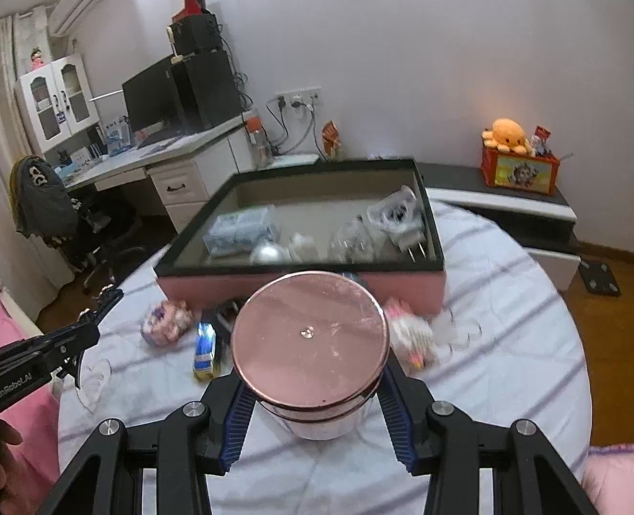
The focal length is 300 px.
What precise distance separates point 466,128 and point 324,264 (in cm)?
126.1

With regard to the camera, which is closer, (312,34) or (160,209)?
(312,34)

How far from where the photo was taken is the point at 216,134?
1157mm

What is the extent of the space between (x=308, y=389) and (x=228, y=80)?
1.52 metres

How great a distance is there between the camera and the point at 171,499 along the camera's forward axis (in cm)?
4.0

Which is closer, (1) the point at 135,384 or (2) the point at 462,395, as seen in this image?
(2) the point at 462,395

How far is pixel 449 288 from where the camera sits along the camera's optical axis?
0.26 m

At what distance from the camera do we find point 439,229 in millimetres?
335

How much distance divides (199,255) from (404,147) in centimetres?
121.3

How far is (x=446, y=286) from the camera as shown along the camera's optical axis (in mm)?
264

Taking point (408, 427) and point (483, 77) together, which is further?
point (483, 77)

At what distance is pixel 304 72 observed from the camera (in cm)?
120.4

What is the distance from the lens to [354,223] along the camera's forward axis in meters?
0.33

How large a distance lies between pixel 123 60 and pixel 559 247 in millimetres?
2658

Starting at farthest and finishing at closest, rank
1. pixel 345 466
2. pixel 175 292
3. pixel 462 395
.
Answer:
pixel 175 292 > pixel 462 395 > pixel 345 466

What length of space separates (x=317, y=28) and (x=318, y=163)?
1.09 m

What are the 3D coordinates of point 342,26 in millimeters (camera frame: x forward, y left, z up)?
(1010, -110, 1024)

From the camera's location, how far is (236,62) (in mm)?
1244

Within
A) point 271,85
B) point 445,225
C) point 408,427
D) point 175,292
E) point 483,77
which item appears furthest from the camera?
point 271,85

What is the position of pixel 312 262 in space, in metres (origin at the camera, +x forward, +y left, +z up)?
(0.238, 0.003, -0.004)

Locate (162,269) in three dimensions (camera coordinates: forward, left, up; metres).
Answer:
(0.277, 0.160, -0.011)

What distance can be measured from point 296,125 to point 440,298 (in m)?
1.37

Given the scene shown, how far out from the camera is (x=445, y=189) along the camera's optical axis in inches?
41.74
